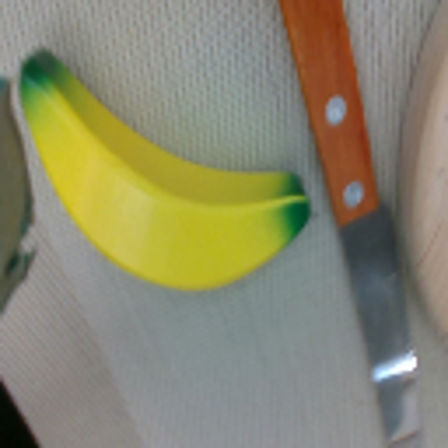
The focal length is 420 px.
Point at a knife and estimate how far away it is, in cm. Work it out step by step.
Location: (344, 183)
Edges: (337, 222), (388, 210)
Apparent size = sqrt((388 - 337)^2 + (222 - 210)^2) = 52 px
Real size ≈ 1.8 cm
Depth = focal length * real size / apparent size = 420 * 1.8 / 52 = 14.5 cm
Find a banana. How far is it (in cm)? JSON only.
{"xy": [162, 197], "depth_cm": 12.1}
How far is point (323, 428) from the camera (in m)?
0.177
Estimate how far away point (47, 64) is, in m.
0.117
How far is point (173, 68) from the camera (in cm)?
13.7
